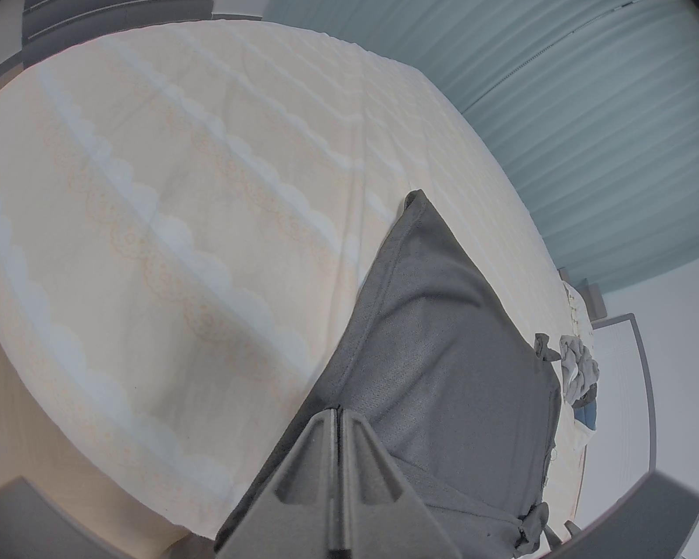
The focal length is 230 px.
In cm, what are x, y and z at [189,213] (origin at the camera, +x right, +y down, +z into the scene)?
(-8.6, -3.7, 10.6)

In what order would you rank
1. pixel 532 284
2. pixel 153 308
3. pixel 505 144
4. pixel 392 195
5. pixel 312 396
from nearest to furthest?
1. pixel 153 308
2. pixel 312 396
3. pixel 392 195
4. pixel 532 284
5. pixel 505 144

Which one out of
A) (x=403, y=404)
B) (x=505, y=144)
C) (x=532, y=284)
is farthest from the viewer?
(x=505, y=144)

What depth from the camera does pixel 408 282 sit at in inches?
6.63

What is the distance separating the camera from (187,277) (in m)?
0.096

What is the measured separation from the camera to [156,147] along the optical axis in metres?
0.103

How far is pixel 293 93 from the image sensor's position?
20.6 cm

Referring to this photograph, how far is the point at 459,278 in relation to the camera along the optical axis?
213 millimetres

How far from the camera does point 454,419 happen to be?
0.155 m

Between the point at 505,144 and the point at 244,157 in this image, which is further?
the point at 505,144

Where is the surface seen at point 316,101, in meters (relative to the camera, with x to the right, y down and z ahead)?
(-0.035, -0.205, 0.223)

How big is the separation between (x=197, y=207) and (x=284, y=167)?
7.3 centimetres

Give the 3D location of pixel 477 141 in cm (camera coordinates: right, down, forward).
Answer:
(52.5, -57.2, 79.4)

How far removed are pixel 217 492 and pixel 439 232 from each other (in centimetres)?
25.8

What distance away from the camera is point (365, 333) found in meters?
0.136

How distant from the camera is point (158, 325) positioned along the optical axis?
0.081 meters

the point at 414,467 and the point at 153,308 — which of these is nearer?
the point at 153,308

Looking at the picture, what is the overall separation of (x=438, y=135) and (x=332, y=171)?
38.9 cm

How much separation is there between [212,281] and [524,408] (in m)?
0.382

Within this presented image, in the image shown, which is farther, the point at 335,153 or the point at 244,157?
the point at 335,153

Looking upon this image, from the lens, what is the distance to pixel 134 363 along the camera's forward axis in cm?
7.0

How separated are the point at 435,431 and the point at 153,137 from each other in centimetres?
28.0

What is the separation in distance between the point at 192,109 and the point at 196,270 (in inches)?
5.31
